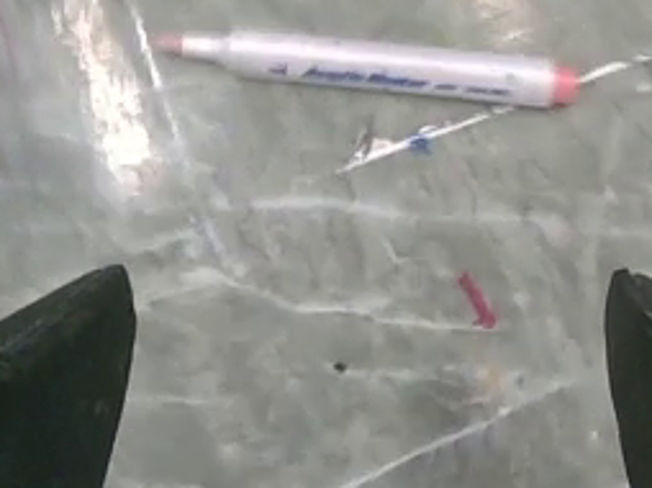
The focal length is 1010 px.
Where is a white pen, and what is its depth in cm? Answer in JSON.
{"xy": [263, 57], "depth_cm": 27.5}
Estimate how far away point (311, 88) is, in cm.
27.6
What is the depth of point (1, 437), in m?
0.102
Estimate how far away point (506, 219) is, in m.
0.276
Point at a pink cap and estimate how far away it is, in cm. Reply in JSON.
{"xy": [566, 86], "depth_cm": 27.4}
